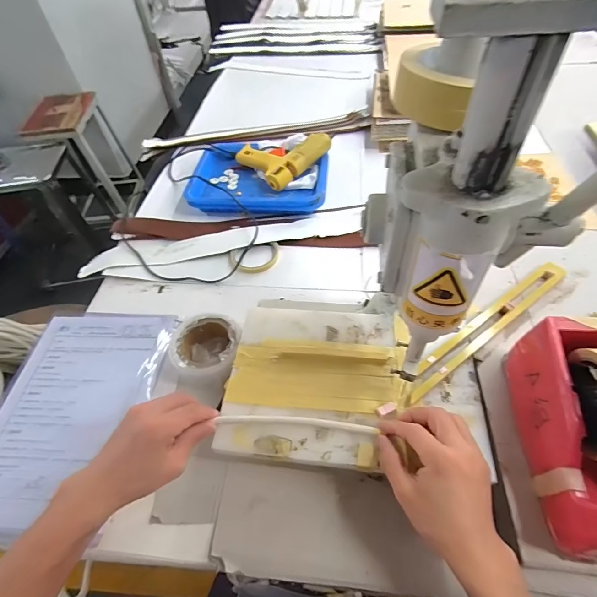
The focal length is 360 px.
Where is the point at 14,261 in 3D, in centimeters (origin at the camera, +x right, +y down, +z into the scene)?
(-121.9, -15.8, 154.8)

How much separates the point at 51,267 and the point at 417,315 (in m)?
1.782

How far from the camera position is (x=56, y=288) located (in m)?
1.508

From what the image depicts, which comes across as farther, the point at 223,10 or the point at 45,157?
the point at 223,10

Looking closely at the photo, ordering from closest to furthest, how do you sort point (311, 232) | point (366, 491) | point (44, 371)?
point (366, 491) < point (44, 371) < point (311, 232)

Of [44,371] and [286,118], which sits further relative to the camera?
[286,118]

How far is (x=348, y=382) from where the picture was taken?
0.433 m

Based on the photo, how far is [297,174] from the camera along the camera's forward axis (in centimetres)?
74.0

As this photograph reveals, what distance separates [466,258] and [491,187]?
4.6 centimetres

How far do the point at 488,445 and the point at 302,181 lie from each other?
1.858ft

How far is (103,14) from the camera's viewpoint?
150.9 cm

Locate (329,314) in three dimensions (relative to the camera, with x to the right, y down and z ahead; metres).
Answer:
(0.044, 0.022, 0.505)

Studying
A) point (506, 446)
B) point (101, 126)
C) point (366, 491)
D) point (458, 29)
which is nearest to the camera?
point (458, 29)

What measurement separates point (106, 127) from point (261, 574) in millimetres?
1813

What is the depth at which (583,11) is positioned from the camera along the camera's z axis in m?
0.145

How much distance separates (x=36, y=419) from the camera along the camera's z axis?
0.489 metres

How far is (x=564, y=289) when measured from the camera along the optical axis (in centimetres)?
49.4

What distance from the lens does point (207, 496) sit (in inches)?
16.69

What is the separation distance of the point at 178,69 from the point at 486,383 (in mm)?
2611

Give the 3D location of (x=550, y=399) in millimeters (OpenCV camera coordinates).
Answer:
(237, 95, 338)

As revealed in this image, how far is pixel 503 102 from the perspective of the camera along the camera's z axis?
17.8 cm

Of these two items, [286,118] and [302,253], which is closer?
[302,253]

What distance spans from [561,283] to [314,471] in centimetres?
42.0
